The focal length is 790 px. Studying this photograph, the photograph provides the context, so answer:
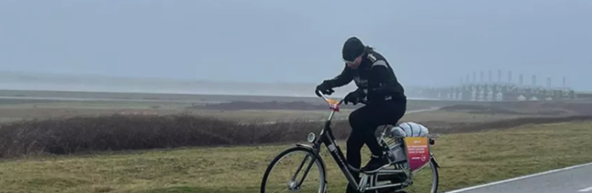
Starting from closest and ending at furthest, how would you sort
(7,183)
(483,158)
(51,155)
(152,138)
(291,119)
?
(7,183) → (483,158) → (51,155) → (152,138) → (291,119)

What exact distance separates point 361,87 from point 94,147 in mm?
19428

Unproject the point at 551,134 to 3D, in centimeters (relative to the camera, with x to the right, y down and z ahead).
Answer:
(874, 130, 2775)

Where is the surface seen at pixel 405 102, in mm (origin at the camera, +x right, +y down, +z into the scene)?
(1073, 63, 7905)

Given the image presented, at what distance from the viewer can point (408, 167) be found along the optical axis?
26.6 ft

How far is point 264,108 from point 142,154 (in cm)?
2873

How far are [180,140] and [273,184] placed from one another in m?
21.1

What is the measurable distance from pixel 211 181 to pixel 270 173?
558 centimetres

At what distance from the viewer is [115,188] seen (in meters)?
11.7

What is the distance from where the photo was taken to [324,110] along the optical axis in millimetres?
41193

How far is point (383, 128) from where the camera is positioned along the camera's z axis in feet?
25.9

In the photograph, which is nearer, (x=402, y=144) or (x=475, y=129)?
(x=402, y=144)

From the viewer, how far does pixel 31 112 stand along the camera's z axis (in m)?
38.7

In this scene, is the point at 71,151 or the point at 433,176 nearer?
the point at 433,176

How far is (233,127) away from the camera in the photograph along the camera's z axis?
29304 mm

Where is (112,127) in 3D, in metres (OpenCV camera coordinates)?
(-6.25, 1.06, 26.56)

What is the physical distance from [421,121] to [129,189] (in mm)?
23388

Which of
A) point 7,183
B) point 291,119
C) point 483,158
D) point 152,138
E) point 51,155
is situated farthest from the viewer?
point 291,119

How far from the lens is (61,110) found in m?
41.9

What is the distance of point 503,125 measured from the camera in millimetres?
36505

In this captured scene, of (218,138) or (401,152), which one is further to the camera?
(218,138)

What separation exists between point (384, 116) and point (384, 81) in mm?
360

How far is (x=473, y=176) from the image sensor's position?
494 inches
